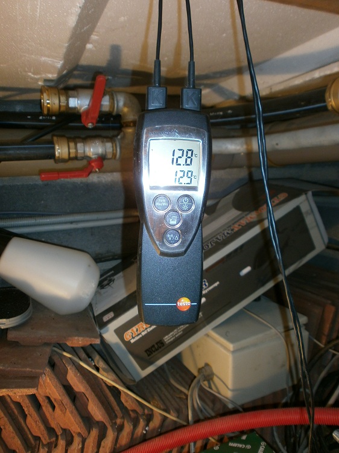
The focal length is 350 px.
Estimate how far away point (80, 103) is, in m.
0.636
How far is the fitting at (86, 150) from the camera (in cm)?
68.0
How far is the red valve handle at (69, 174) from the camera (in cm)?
68.0
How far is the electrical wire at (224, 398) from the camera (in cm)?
60.8
